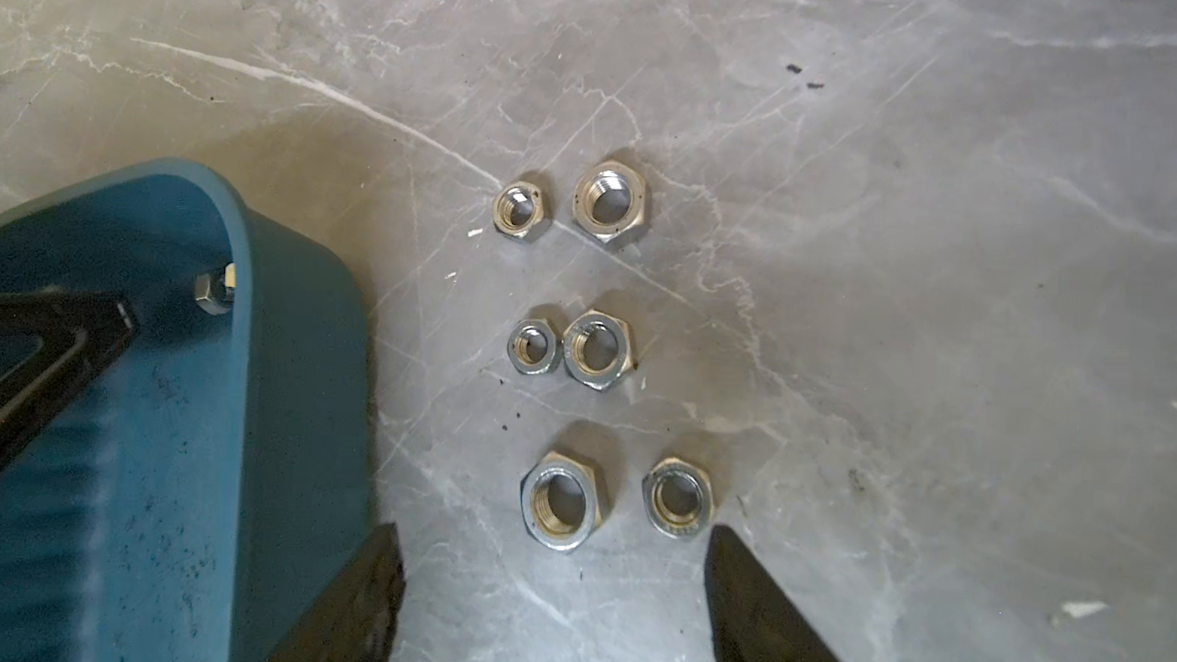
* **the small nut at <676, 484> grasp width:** 2 cm
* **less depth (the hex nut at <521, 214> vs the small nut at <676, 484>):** the small nut
